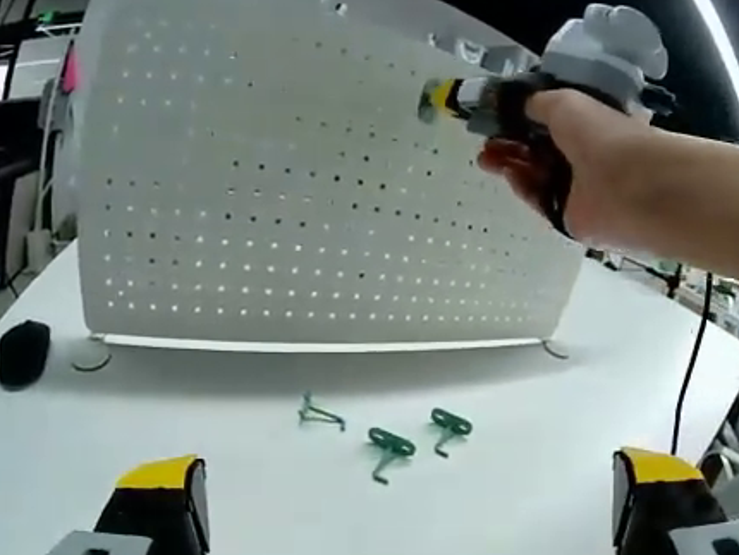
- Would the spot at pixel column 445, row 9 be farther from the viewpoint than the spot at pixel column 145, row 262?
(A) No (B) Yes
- B
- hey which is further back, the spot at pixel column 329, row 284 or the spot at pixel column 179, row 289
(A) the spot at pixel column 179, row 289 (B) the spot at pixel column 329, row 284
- B
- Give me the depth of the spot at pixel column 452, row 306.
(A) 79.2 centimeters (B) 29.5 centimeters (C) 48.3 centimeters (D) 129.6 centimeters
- C
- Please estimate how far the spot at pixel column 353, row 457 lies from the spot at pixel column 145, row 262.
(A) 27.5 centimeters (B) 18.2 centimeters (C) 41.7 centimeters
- A
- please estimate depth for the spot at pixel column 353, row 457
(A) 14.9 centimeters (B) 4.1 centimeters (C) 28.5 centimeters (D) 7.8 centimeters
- C
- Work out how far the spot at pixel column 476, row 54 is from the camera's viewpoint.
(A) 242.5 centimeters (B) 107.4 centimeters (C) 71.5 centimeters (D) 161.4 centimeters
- A
